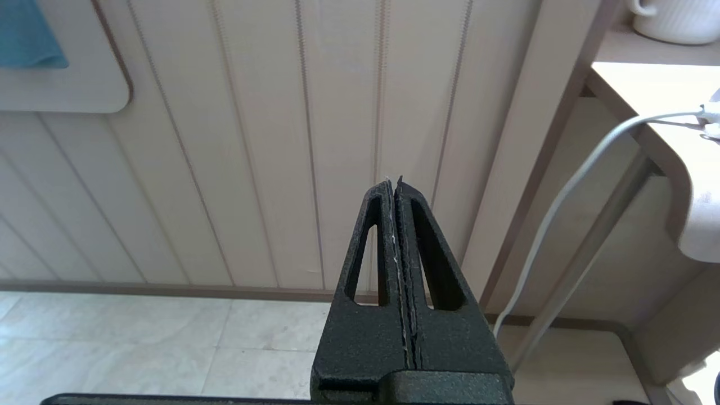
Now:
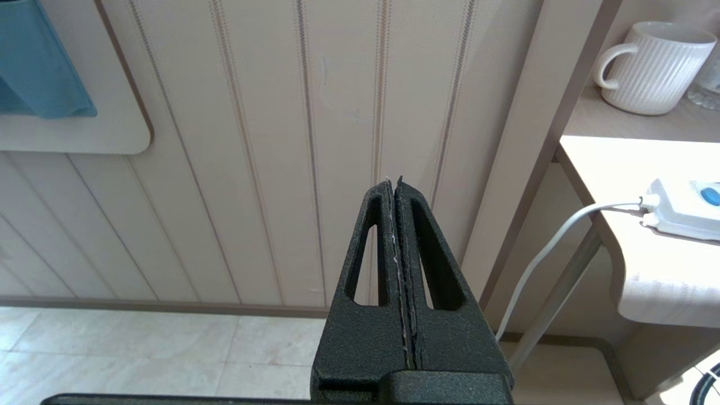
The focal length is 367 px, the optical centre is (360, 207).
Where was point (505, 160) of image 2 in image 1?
[522, 109]
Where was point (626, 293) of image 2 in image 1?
[693, 221]
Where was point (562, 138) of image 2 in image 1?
[594, 64]
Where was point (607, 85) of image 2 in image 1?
[644, 11]
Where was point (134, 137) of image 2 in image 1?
[111, 93]
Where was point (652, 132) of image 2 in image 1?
[699, 59]
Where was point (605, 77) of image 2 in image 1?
[641, 4]
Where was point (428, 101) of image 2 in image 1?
[435, 46]
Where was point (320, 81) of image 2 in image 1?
[315, 23]
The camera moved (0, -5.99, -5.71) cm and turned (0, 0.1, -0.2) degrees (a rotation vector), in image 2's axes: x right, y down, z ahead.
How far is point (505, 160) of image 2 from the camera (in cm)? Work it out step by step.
Match in image 1: (522, 109)
Lens distortion: small
Without the rotation = (522, 109) rotated by (0, -0.1, 0.2) degrees = (522, 110)
Parallax in y = 110 - 160 = -50 px
Pixels from centre = 110 - 207 = -97 px
Depth = (focal length * move down - pixels from centre * move ahead) / parallax = (367 * (-5.99) - (-97) * (-5.71)) / (-50) = (-2198.33 - 553.87) / (-50) = -2752.2 / (-50) = 55.0 cm
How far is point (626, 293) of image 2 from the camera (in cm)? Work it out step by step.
Match in image 1: (693, 221)
Lens distortion: small
Without the rotation = (693, 221) rotated by (0, -0.1, 0.2) degrees = (692, 222)
Parallax in y = 222 - 293 = -71 px
Pixels from centre = 222 - 207 = 15 px
Depth = (focal length * move down - pixels from centre * move ahead) / parallax = (367 * (-5.99) - 15 * (-5.71)) / (-71) = (-2198.33 - (-85.65)) / (-71) = -2112.68 / (-71) = 29.8 cm
